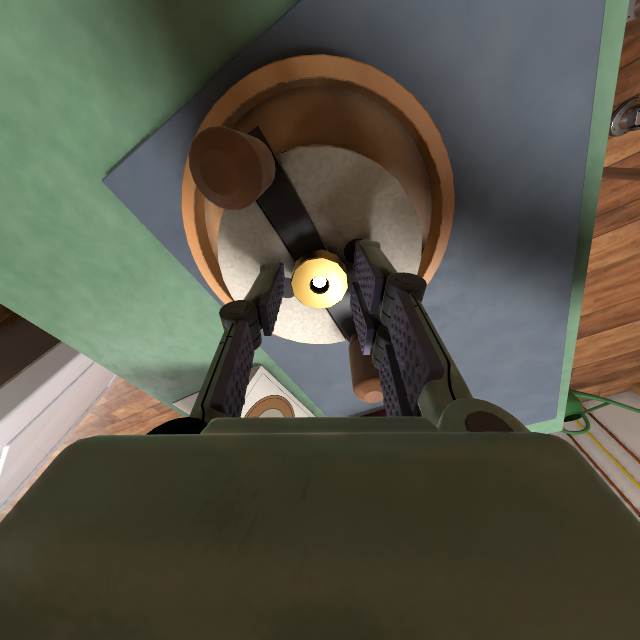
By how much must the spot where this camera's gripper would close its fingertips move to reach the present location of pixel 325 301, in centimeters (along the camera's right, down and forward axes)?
(0.4, 0.6, 1.1)

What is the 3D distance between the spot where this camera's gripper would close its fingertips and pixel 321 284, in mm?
10

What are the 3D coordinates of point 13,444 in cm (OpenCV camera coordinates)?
(-58.4, 23.7, 44.0)

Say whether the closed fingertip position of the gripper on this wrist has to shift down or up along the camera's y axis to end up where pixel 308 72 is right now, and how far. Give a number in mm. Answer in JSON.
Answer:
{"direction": "up", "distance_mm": 122}

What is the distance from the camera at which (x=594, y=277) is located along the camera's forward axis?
1.11 meters

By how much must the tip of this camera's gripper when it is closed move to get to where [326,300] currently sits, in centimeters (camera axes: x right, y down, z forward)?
(0.5, 0.5, 1.0)

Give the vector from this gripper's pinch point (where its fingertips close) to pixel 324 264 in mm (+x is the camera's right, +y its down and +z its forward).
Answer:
(3, -13, -3)

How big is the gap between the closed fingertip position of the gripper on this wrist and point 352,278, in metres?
0.04

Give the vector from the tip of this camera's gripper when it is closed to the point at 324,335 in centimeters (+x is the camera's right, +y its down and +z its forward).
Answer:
(0.4, 2.9, 5.4)

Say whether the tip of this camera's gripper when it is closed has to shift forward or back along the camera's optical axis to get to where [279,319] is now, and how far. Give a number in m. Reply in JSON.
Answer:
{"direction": "forward", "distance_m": 0.044}

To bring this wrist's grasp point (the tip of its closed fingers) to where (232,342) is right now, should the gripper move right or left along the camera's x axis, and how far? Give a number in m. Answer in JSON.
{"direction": "left", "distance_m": 0.030}

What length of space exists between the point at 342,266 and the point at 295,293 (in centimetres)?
3.1

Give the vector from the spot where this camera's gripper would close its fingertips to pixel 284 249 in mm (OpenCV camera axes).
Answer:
(-21, -26, 12)

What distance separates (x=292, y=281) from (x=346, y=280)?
31 mm

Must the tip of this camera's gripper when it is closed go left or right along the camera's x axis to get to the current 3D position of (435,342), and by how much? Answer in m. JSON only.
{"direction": "right", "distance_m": 0.031}

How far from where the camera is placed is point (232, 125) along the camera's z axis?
156mm

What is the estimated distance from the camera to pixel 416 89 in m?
0.16

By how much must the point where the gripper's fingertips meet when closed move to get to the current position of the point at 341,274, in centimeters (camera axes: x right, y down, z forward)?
(1.3, -0.9, 0.0)

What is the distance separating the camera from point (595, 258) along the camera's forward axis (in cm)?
105.0

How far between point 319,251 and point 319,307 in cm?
3.3
